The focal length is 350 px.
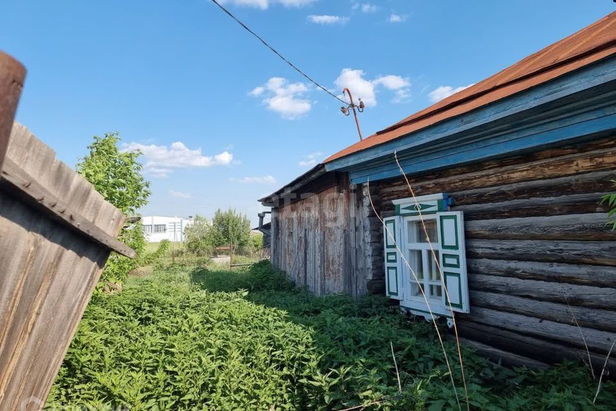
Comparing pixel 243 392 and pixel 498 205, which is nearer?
pixel 243 392

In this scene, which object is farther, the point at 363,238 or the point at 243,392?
the point at 363,238

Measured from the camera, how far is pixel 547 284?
3.94 m

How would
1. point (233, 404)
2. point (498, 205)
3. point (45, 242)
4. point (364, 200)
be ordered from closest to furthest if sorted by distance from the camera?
point (45, 242), point (233, 404), point (498, 205), point (364, 200)

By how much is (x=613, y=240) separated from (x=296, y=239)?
21.9 ft

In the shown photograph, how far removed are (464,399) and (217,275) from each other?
32.9ft

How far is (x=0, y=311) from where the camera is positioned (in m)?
1.31

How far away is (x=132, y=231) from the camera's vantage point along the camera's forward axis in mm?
7273

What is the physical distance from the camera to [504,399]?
2973 mm

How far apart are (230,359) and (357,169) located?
4030 millimetres

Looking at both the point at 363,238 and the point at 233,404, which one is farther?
the point at 363,238

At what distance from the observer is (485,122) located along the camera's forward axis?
392cm

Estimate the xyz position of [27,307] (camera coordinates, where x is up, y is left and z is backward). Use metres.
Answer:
(-0.41, 1.11, -1.41)

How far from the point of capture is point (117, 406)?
3.46 m

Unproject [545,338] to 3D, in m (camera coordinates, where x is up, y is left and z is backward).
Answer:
(-1.48, -2.64, -3.96)

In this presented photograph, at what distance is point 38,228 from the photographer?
1.39 meters

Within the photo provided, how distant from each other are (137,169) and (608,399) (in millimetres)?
6711

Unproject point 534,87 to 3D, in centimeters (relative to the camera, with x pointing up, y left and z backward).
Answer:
(113, -216, -338)

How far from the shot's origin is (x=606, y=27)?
14.1 feet

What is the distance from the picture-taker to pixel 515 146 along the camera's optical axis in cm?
400

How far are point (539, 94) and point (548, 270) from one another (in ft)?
6.26

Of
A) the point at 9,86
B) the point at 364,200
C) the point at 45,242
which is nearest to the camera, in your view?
the point at 9,86

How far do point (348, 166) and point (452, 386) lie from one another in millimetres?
4042
